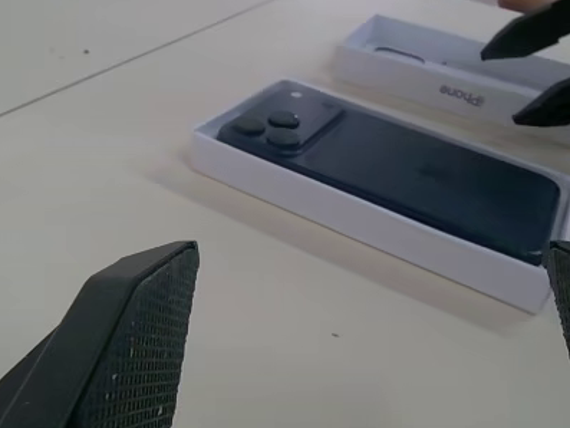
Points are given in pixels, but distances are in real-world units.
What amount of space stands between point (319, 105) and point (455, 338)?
0.470 ft

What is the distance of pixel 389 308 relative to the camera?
8.28 inches

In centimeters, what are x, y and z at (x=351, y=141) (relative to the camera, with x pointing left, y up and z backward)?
(-3.2, 3.5, -26.8)

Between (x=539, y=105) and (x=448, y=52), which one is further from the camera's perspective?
(x=448, y=52)

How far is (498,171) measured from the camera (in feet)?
0.868

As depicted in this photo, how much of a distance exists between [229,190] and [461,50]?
0.260 metres

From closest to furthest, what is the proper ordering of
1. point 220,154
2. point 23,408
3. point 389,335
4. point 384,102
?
1. point 23,408
2. point 389,335
3. point 220,154
4. point 384,102

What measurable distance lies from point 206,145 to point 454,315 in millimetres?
130

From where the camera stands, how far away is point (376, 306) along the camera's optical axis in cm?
21.0

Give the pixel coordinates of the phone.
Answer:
(407,167)

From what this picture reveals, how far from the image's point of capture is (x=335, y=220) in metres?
0.242

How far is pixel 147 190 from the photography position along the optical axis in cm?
25.7

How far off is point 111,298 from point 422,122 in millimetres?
310

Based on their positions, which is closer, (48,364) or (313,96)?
(48,364)

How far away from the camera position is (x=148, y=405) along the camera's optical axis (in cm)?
7.8

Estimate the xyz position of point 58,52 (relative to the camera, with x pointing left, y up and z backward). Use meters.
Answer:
(0.146, 0.104, -0.371)

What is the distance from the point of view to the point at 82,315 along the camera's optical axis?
7.2 cm

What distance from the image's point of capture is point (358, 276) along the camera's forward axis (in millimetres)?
223
